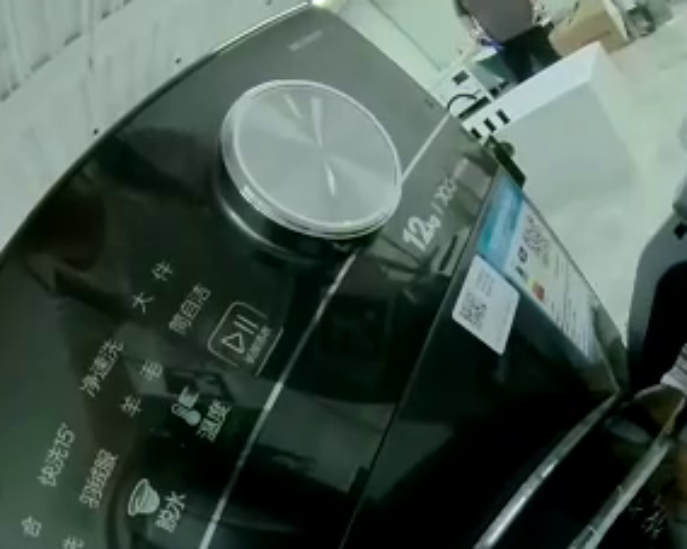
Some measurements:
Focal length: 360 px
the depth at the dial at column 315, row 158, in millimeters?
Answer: 133 millimeters
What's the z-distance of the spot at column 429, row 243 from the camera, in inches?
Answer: 6.3 inches
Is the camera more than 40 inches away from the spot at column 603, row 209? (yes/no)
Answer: yes
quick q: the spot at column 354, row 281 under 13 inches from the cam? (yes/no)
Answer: yes
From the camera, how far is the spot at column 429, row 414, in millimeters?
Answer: 131 millimeters
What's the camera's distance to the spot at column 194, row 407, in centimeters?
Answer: 10.3 centimeters
